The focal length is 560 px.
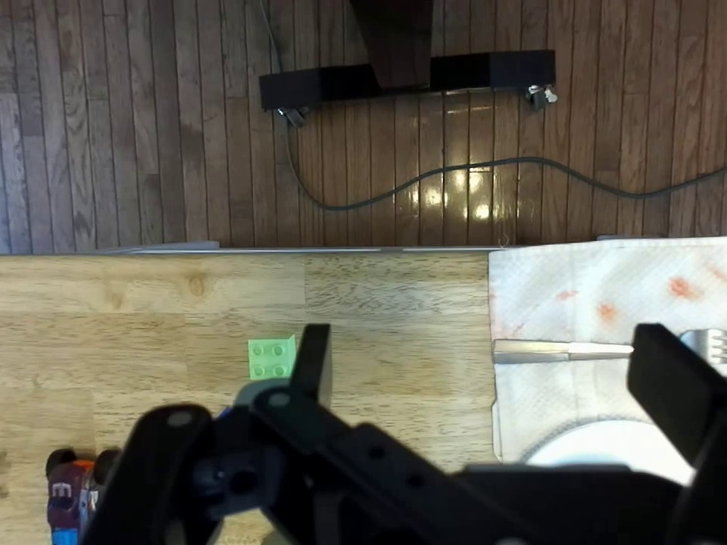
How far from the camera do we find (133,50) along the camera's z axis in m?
1.341

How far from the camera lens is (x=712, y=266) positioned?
0.391m

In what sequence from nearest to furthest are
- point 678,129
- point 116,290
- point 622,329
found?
point 622,329 < point 116,290 < point 678,129

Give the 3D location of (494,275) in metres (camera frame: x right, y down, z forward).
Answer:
(0.098, 0.002, 0.412)

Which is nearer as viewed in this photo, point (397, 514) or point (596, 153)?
point (397, 514)

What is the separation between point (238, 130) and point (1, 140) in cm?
61.2

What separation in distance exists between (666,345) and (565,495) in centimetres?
6.9

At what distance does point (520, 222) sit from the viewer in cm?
128.0

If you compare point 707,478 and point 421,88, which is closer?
point 707,478

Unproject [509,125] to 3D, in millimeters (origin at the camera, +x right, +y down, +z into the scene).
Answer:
(332, -335, 1258)

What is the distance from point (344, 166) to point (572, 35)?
584 mm

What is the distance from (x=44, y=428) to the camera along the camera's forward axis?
471 millimetres

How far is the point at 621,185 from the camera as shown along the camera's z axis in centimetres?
124.6

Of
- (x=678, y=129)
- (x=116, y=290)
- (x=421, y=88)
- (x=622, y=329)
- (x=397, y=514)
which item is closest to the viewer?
(x=397, y=514)

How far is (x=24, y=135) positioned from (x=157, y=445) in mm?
1577

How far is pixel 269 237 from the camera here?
135.1 cm

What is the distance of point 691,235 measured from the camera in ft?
4.075

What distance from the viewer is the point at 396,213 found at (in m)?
1.309

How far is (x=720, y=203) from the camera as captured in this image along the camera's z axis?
4.032 ft

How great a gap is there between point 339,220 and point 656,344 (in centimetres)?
119.8

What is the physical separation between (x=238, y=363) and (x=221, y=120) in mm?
1017

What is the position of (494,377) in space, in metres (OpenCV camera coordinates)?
(0.101, 0.081, 0.423)

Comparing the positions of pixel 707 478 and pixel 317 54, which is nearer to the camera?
pixel 707 478
